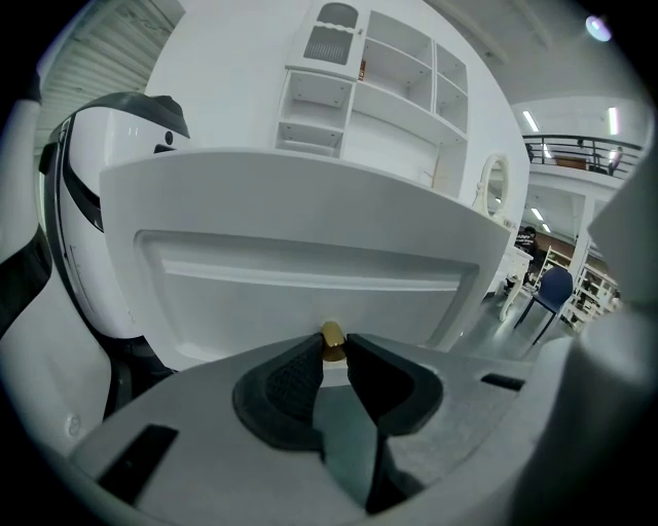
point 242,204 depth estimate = 8 cm
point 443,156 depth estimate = 73 cm
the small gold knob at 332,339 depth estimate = 10 cm
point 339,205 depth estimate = 9 cm
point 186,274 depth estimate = 9 cm
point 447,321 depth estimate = 14 cm
